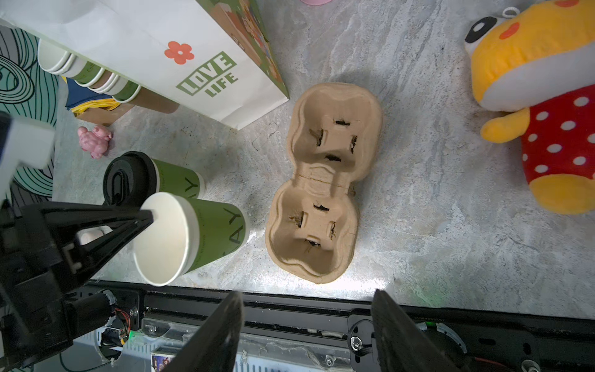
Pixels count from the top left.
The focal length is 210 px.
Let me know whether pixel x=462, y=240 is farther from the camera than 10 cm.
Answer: Yes.
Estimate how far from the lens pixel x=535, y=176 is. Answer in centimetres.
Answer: 20.8 cm.
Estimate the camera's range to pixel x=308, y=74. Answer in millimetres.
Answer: 341 mm.
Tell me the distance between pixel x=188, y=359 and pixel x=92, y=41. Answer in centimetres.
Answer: 24.4 cm.
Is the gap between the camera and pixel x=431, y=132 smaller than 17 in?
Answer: Yes.
